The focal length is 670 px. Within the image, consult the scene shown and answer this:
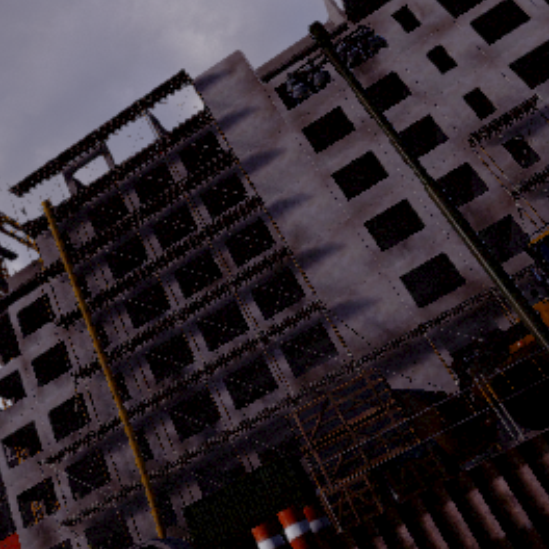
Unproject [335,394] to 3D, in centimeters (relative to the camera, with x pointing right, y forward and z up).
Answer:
(127, 1528, -266)

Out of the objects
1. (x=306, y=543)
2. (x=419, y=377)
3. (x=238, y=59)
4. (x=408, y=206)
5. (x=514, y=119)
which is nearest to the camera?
(x=306, y=543)

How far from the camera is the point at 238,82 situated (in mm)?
46863

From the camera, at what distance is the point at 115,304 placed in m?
44.0

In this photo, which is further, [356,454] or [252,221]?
[252,221]

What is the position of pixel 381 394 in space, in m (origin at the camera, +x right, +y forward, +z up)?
(2.22, 15.00, -2.59)

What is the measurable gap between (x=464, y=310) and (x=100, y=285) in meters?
23.4

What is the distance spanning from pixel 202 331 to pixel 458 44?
24437mm

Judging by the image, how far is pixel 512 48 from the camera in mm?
41768

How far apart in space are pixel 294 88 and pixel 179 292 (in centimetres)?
2640

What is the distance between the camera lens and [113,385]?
3982 cm

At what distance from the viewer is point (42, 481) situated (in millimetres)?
41964

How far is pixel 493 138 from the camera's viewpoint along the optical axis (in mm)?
40430

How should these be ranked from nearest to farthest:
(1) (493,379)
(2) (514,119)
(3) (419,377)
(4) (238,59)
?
(1) (493,379), (3) (419,377), (2) (514,119), (4) (238,59)

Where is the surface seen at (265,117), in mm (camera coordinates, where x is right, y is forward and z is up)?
(-853, 45337, 10695)

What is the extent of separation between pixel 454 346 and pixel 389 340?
24.0 feet

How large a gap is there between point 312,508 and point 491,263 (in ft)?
22.4

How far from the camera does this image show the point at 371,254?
40344 mm

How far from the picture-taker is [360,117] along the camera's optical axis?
43259mm

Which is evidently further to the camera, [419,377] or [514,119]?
[514,119]

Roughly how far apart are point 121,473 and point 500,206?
27163 mm

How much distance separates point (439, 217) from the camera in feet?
131

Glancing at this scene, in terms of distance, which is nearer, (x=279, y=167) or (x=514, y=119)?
(x=514, y=119)
